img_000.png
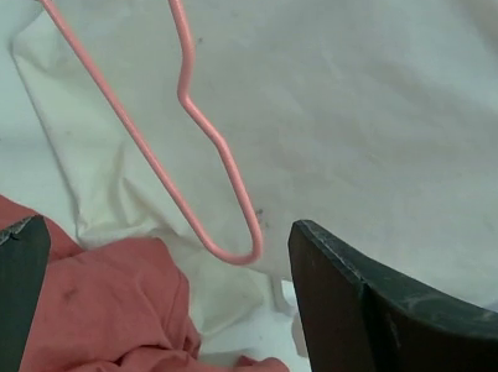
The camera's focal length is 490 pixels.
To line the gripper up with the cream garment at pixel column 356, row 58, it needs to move 0.11 m right.
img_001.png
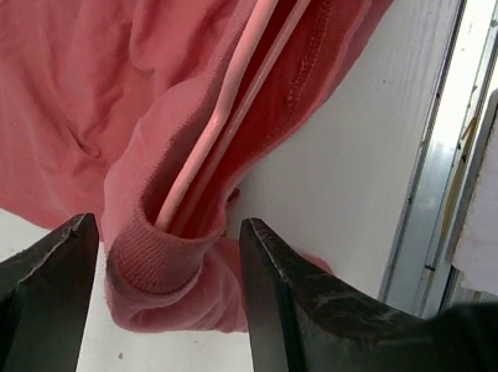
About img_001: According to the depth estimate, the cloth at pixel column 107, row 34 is 0.41 m from the camera.
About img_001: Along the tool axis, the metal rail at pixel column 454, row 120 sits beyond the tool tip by 0.18 m.
